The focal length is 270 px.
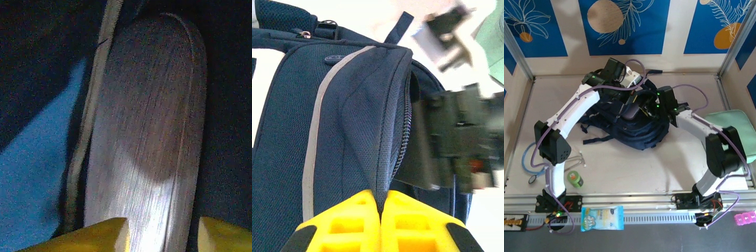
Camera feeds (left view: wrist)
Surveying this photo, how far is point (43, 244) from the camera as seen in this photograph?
0.074m

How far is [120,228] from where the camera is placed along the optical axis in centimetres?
8.1

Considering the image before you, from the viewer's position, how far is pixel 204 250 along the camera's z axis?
77 mm

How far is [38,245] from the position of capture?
7.3 centimetres

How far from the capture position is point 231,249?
6.5cm

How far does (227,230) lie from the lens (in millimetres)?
75
